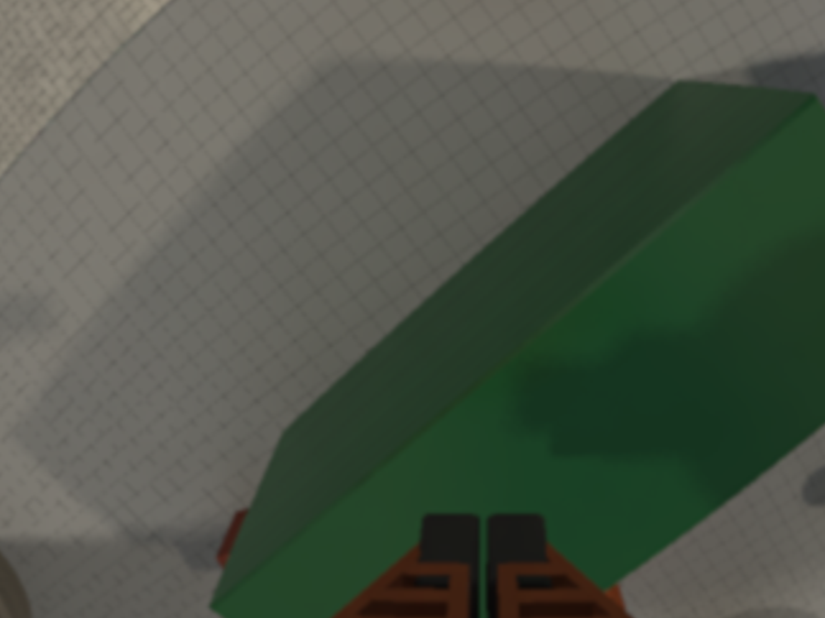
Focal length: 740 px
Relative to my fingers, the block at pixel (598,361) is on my right.
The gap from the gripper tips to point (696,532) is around 7 inches.
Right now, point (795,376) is 3 inches from the gripper tips.
